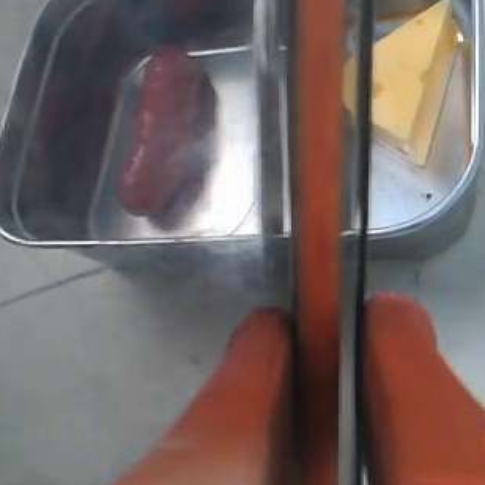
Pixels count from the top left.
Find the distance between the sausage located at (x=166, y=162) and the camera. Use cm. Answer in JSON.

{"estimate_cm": 38.0}

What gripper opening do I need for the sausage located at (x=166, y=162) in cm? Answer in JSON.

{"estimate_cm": 3.6}

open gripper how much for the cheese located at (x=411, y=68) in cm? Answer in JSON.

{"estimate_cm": 3.3}

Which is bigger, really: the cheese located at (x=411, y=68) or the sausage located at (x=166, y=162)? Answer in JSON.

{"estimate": "sausage"}

